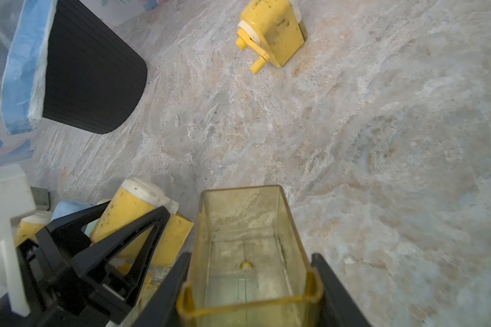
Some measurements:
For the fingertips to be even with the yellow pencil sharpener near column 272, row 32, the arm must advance 24.1 cm.
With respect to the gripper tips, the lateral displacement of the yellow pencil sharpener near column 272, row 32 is 1.6 cm right.
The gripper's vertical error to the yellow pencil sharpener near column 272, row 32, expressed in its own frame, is 7.0 cm up.
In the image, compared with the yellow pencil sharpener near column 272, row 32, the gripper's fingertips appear lower.
